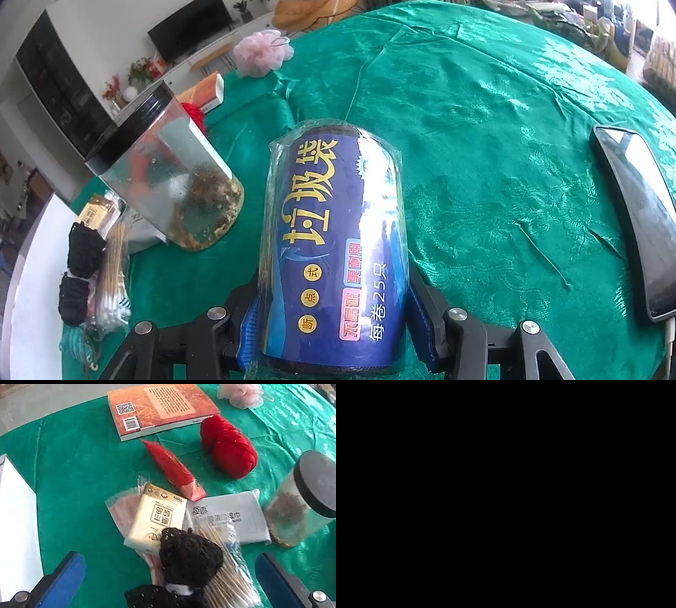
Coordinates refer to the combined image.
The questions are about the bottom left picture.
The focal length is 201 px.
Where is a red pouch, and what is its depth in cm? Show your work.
Pixel: (173, 470)
Edge pixels: (164, 476), (181, 462)
Apparent size = √((181 - 164)² + (476 - 462)²) = 22 px
True size ≈ 3.0 cm
Depth = focal length · true size / apparent size = 201 · 3.0 / 22 = 27.4 cm
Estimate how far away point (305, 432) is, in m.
0.379
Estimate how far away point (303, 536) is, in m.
0.204
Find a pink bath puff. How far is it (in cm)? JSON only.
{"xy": [239, 390], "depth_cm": 36.9}
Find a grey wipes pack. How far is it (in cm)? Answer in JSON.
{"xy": [234, 517], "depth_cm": 24.9}
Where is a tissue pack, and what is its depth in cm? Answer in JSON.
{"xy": [157, 519], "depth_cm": 20.5}
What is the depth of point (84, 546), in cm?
24.1
